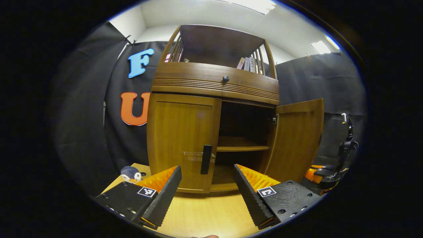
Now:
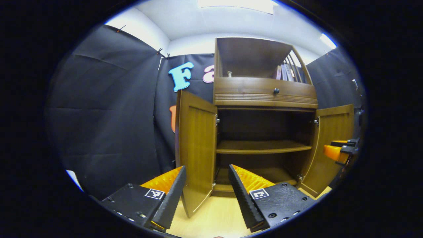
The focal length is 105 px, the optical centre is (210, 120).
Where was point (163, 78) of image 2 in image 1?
[121, 64]
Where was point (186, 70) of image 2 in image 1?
[145, 56]
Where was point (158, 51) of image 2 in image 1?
[126, 37]
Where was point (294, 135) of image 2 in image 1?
[249, 131]
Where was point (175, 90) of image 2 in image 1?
[130, 76]
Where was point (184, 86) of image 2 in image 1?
[139, 72]
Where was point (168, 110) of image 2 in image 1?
[119, 97]
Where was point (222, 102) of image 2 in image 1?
[159, 88]
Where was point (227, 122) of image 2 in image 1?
hidden
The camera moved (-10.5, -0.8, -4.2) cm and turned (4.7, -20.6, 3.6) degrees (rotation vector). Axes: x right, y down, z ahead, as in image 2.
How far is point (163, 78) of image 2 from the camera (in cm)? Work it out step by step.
Same point in image 1: (121, 64)
Lens distortion: too large to triangulate
Depth by eye ≈ 82.1 cm
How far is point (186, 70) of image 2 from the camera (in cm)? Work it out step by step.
Same point in image 1: (145, 56)
Lens distortion: too large to triangulate
Depth by eye ≈ 87.0 cm
